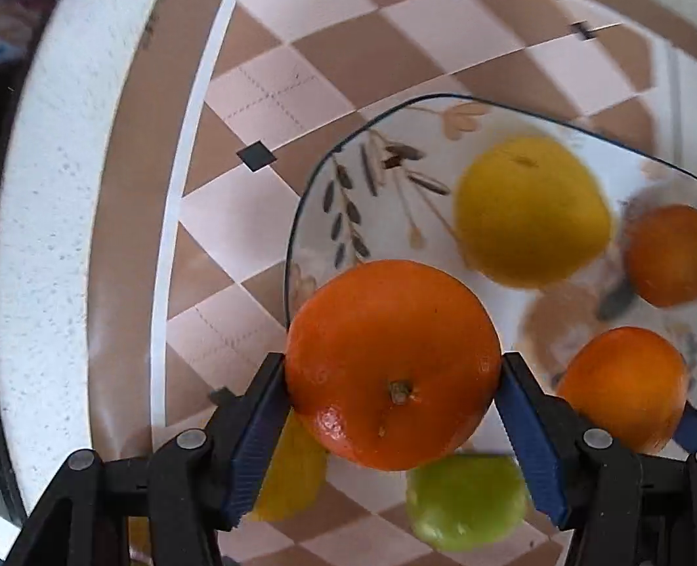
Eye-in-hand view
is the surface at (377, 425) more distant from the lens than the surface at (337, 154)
no
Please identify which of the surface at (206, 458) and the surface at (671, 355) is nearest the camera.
It's the surface at (206, 458).
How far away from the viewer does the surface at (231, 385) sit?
Maybe 19.1 cm.
